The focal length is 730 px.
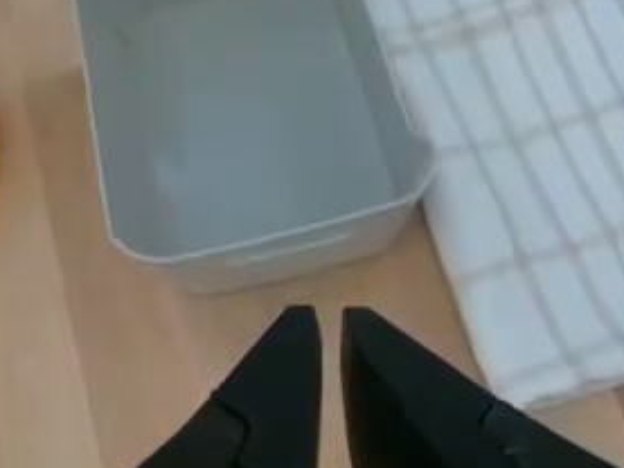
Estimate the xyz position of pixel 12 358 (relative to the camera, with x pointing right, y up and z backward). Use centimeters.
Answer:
(-14.9, -6.2, -35.4)

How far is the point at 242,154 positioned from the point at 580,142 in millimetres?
170

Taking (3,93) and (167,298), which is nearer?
(167,298)

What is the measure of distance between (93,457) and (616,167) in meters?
0.28

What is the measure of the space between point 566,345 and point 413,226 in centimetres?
9.0

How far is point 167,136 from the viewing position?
1.278ft

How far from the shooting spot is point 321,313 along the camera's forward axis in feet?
1.17

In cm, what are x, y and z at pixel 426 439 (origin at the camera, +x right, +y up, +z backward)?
(1.0, -1.9, -6.8)

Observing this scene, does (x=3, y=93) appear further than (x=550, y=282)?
Yes

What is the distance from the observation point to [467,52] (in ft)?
1.25

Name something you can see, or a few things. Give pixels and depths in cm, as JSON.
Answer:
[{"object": "tub", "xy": [253, 95], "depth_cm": 39.6}]

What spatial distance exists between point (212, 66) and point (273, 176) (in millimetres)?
77

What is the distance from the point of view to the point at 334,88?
0.40 metres

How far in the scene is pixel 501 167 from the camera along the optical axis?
0.36 meters

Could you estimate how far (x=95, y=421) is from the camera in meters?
0.34

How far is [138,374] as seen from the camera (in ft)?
1.14

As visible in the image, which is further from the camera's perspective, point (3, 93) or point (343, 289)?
point (3, 93)

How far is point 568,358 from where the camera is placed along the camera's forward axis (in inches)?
12.70
